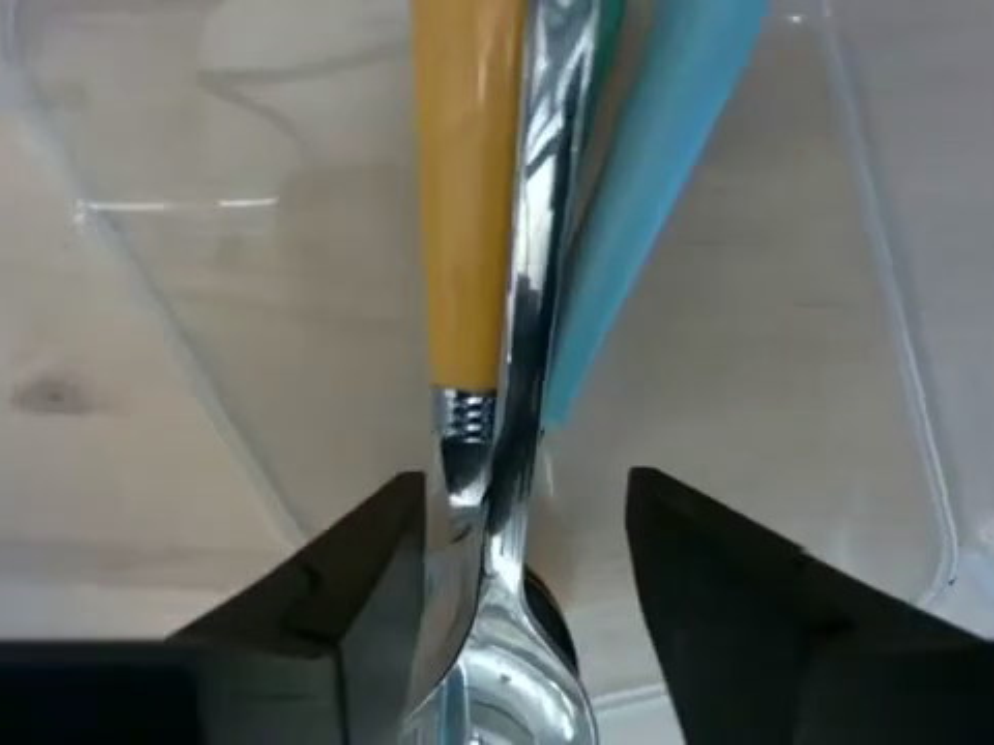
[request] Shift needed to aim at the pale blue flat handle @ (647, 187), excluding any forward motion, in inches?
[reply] 1 inch right; 2 inches up.
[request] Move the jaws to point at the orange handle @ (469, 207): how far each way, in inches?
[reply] 0 inches left; 2 inches up.
